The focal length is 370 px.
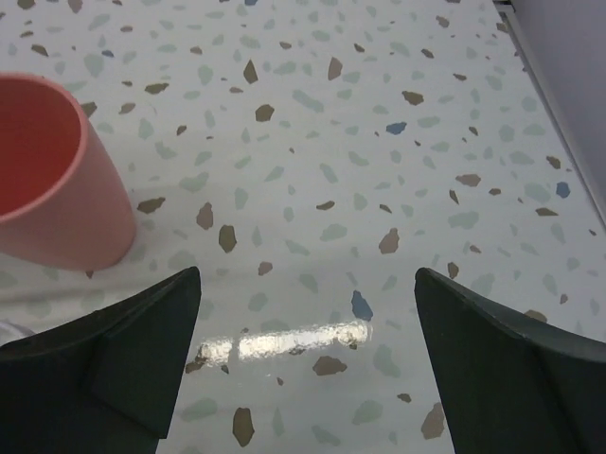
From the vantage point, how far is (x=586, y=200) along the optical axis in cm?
30.3

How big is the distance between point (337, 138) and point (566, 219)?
0.637 feet

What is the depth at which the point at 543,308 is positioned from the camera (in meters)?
0.263

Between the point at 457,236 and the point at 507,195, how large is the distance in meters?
0.061

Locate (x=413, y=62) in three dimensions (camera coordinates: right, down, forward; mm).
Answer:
(95, -158, 343)

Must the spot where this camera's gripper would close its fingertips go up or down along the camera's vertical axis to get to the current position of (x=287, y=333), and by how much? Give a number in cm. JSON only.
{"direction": "down", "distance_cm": 4.7}

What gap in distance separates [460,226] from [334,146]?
11.6cm

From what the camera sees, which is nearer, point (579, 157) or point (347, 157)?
point (347, 157)

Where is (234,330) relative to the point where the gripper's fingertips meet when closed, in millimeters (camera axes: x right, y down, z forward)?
(-47, 45, 88)

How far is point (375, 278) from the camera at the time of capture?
0.260 metres

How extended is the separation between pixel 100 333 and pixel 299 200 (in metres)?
0.204

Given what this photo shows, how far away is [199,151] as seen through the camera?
28.5 centimetres

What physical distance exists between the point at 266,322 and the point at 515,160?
0.244 meters

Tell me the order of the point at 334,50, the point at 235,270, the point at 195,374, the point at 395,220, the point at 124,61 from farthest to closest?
the point at 334,50 → the point at 124,61 → the point at 395,220 → the point at 235,270 → the point at 195,374

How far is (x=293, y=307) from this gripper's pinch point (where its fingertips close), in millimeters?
103

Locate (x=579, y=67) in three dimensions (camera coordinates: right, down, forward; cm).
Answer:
(25.7, -15.8, 35.2)

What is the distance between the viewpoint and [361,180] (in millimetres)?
289

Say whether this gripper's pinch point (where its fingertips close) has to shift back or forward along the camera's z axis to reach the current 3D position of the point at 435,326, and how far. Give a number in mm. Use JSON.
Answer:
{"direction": "back", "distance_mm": 24}

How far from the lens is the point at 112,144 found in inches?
11.04

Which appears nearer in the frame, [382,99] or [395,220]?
[395,220]

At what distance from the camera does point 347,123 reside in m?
0.309

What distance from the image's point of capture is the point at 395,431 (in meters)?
0.223

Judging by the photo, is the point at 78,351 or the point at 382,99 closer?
the point at 78,351

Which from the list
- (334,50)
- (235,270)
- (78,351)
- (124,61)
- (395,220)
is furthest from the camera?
(334,50)

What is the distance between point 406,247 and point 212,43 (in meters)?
0.245

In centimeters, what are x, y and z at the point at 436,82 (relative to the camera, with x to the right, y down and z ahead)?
(11.4, -13.6, 33.6)

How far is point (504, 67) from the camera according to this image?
353 mm
